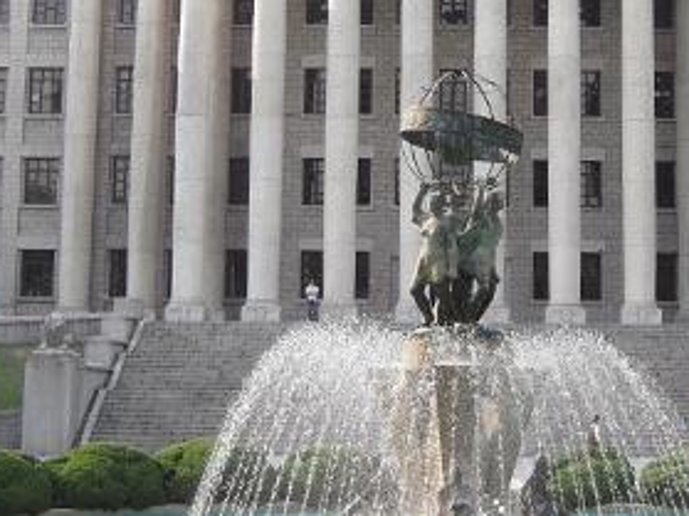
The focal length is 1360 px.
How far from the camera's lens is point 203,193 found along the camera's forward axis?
45.0m

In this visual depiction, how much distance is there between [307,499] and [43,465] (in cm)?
422

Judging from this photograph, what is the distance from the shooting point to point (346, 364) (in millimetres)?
20956

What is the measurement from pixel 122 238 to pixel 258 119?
9738 millimetres

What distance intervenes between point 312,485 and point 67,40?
34658mm

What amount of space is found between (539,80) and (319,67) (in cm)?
834

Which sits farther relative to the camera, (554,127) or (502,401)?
(554,127)

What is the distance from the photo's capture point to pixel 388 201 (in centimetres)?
5046

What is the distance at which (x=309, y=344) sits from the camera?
31.0 metres

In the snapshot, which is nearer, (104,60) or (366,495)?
(366,495)

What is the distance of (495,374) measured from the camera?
14732mm

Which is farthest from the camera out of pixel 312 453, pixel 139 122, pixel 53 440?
pixel 139 122

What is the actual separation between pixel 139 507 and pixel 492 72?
26149mm

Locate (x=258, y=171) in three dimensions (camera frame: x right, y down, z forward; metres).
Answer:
(-2.82, -2.83, 44.57)

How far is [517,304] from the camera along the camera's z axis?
163 feet

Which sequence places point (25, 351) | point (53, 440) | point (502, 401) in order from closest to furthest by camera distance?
1. point (502, 401)
2. point (53, 440)
3. point (25, 351)

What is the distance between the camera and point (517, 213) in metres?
50.1

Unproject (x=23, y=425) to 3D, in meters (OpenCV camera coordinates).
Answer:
(-7.52, 3.93, 32.42)

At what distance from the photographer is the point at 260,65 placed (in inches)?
1764

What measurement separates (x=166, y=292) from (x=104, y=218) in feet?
12.2

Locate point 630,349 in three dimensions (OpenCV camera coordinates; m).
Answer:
(8.26, 2.63, 39.04)

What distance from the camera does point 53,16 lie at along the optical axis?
175 ft
